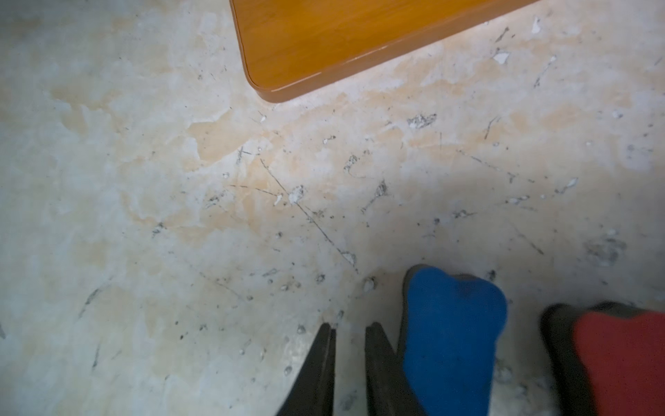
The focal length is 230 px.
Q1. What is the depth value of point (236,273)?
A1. 12.5 cm.

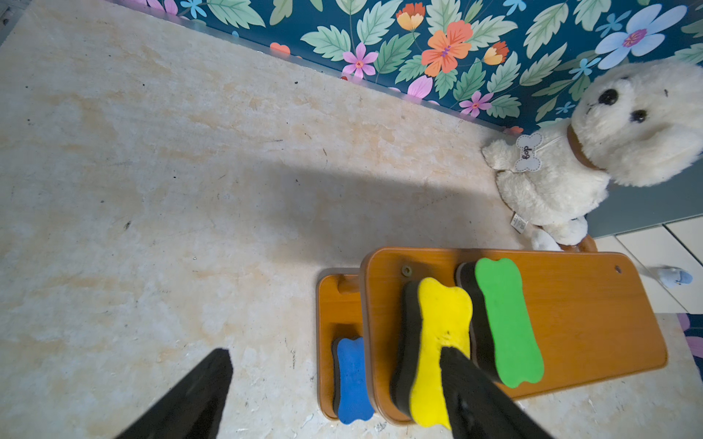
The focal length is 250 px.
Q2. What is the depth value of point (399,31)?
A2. 37.2 cm.

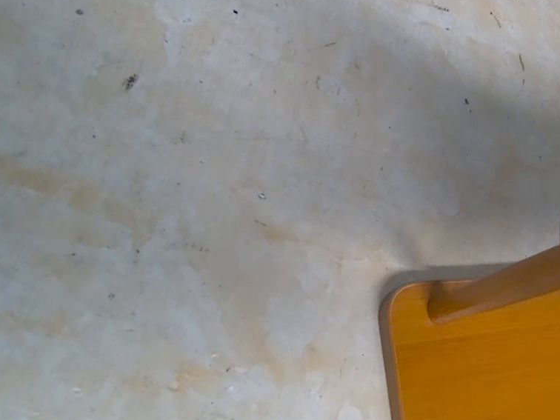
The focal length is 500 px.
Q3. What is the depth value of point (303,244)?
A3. 25.3 cm.

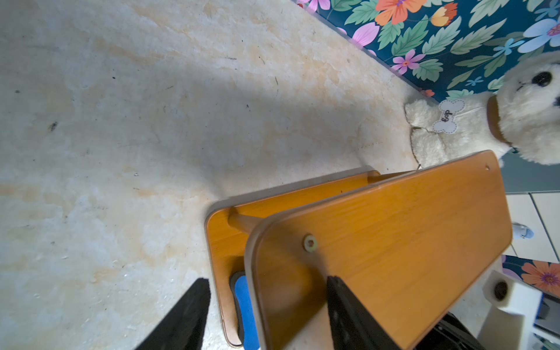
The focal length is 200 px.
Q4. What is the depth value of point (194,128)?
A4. 21.9 cm.

